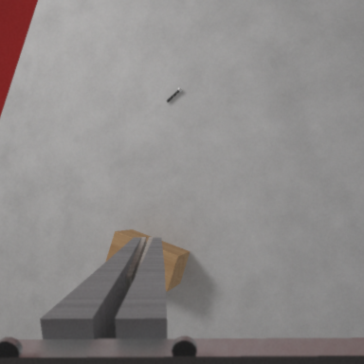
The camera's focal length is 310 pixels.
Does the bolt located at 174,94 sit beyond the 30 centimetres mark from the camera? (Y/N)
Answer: Y
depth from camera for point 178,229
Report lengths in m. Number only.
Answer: 0.431
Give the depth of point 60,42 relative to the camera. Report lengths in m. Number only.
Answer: 0.531
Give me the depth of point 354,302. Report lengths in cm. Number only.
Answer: 35.2
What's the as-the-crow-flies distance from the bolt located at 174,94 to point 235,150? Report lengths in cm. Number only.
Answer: 12.2
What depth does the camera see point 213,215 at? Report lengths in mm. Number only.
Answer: 417
